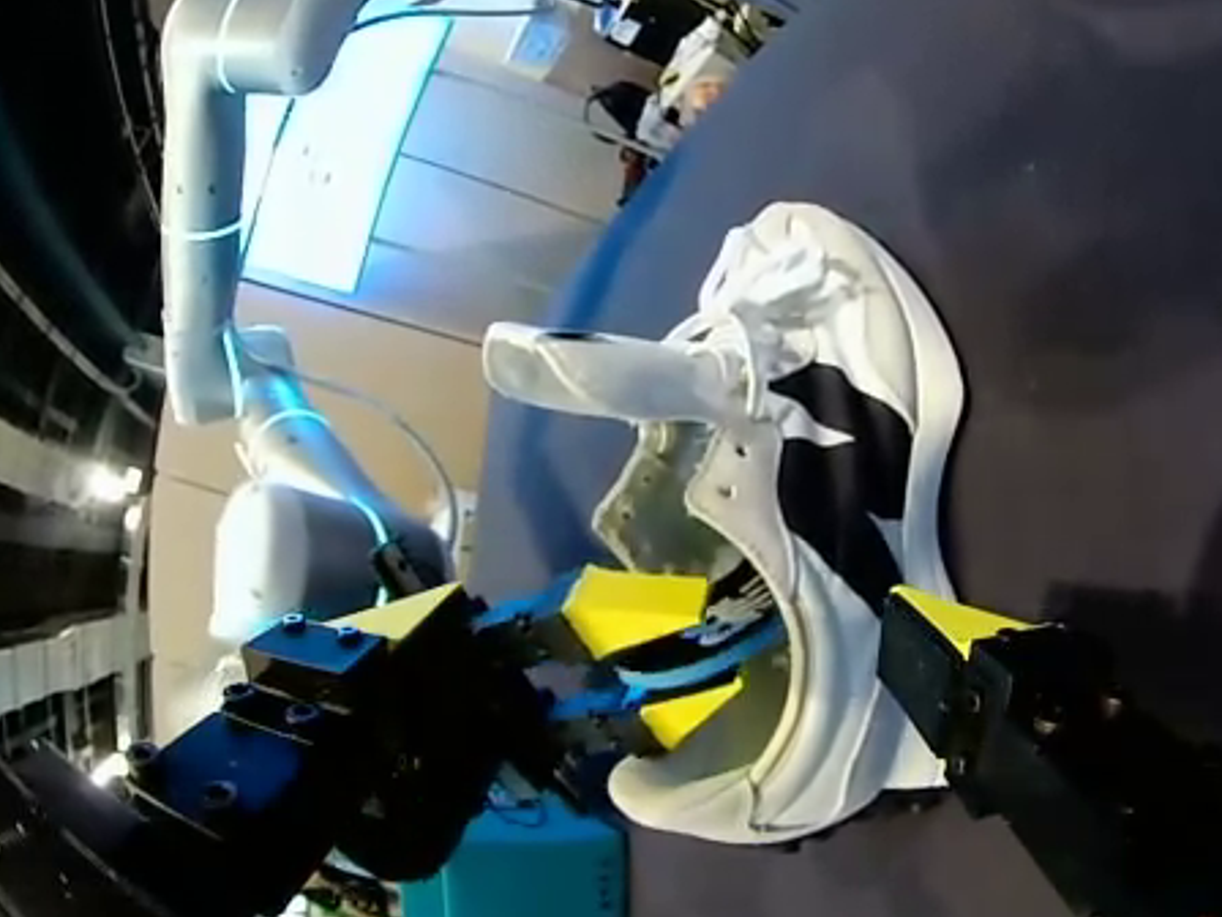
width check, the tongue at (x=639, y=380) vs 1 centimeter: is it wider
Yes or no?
Yes.
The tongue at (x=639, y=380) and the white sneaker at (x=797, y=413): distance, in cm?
5.7 centimeters.
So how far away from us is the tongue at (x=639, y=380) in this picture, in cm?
17.6 centimeters.
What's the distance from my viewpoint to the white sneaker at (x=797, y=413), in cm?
19.5 centimeters.
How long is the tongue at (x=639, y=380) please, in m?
0.084 meters.
